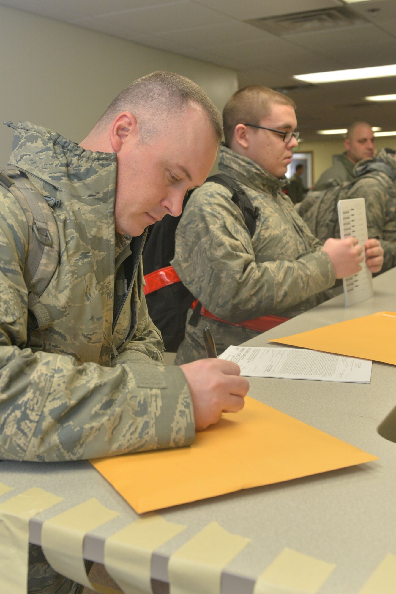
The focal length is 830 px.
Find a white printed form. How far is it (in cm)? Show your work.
Pixel: (298, 364)
Edge pixels: (219, 357), (370, 371)
Apparent size = √((370 - 219)² + (371 - 357)²) = 152 px
True size ≈ 23.0 cm
Depth = focal length · true size / apparent size = 830 · 23.0 / 152 = 125.6 cm
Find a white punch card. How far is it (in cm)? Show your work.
Pixel: (358, 231)
Edge pixels: (351, 199), (358, 302)
Apparent size = √((358 - 351)² + (302 - 199)²) = 103 px
True size ≈ 21.3 cm
Depth = focal length · true size / apparent size = 830 · 21.3 / 103 = 171.6 cm
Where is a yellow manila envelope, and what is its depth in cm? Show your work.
Pixel: (228, 460)
Edge pixels: (109, 481), (372, 455)
Apparent size = √((372 - 109)² + (481 - 455)²) = 264 px
True size ≈ 30.9 cm
Depth = focal length · true size / apparent size = 830 · 30.9 / 264 = 97.1 cm
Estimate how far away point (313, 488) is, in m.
0.945
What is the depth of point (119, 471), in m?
0.954
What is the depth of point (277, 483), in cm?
95.1
